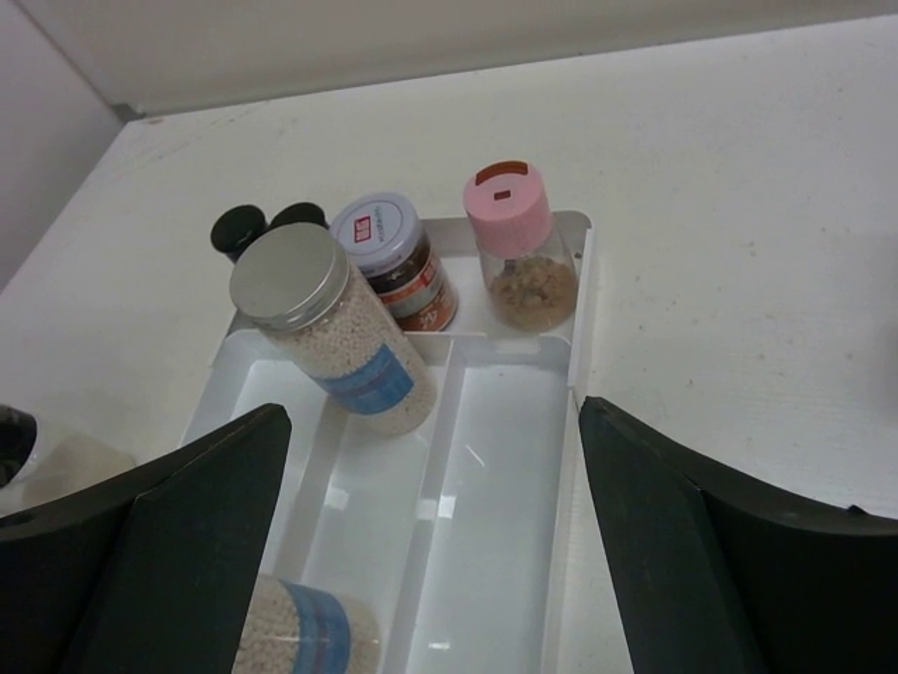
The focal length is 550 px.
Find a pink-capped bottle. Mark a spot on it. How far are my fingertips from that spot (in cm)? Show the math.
Where the fingertips would meet: at (432, 413), depth ≈ 14.9 cm
Pink-capped bottle: at (528, 267), depth ≈ 33.3 cm
Ahead = object depth − fingertip depth = 33.3 − 14.9 = 18.4 cm
Right of the fingertips ≈ 5.1 cm
Down from the fingertips ≈ -6.4 cm
Total distance = √(ahead² + right² + down²) = √(18.4² + 5.1² + (-6.4)²) = 20.1 cm
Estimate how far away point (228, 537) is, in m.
0.109
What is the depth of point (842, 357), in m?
0.317
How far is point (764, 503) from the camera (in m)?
0.076
